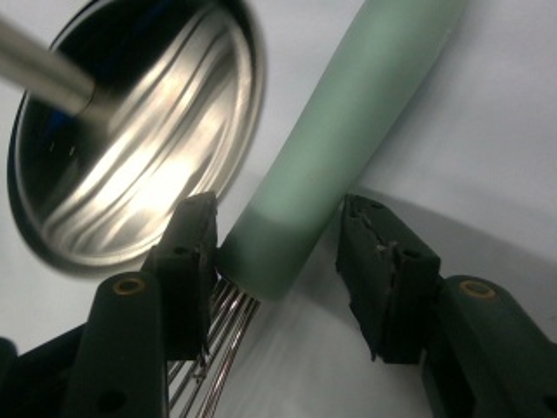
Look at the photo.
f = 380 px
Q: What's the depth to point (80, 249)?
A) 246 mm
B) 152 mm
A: B) 152 mm
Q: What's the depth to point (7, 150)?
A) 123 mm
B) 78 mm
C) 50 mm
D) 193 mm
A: D) 193 mm
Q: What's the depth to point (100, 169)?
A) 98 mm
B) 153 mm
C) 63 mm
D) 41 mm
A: B) 153 mm
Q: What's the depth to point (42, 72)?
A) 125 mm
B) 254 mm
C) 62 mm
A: A) 125 mm
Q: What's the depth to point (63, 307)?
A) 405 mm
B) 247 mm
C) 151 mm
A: C) 151 mm
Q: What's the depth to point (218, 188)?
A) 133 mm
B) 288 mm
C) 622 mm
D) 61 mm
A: A) 133 mm
